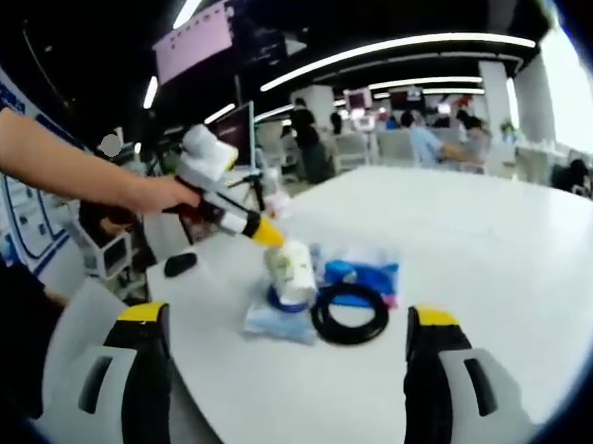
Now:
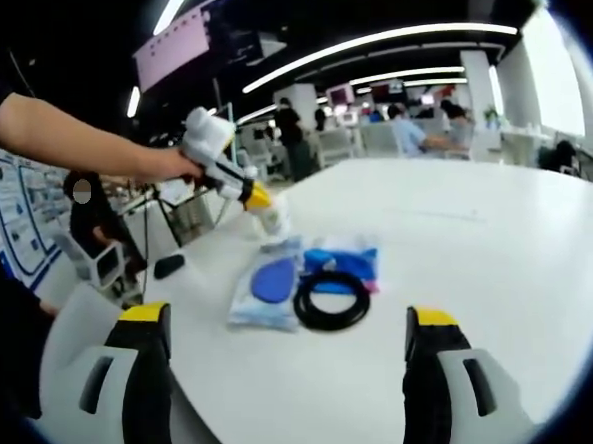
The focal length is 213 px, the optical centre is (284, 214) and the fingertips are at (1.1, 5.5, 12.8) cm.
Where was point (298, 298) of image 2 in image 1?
[316, 310]
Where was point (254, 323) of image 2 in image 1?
[269, 333]
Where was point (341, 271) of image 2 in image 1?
[361, 284]
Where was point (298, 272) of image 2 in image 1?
[317, 283]
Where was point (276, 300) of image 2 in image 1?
[293, 310]
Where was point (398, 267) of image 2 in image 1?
[416, 281]
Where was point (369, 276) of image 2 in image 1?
[389, 291]
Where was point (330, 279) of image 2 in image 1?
[350, 292]
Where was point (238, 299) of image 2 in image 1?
[253, 307]
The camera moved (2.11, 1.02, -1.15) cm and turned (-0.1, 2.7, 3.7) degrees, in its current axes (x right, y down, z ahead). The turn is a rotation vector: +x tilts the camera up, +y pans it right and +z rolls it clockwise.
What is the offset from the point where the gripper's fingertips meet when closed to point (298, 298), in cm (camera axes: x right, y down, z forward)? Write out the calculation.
Same point in image 1: (316, 310)
Lens distortion: too large to triangulate
Depth ≈ 29.3 cm
Right of the camera ≈ 2.0 cm
Down from the camera ≈ 12.3 cm
Offset = (right, down, depth) - fingertips = (2.0, 12.3, 29.3) - (1.1, 5.5, 12.8) = (0.9, 6.8, 16.5) cm
Is that point where the fingertips would close? no
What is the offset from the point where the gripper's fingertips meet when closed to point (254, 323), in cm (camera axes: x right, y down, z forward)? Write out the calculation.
Same point in image 1: (269, 333)
Lens distortion: too large to triangulate
Depth ≈ 28.3 cm
Right of the camera ≈ -4.6 cm
Down from the camera ≈ 16.2 cm
Offset = (right, down, depth) - fingertips = (-4.6, 16.2, 28.3) - (1.1, 5.5, 12.8) = (-5.7, 10.7, 15.5) cm
Is that point where the fingertips would close? no
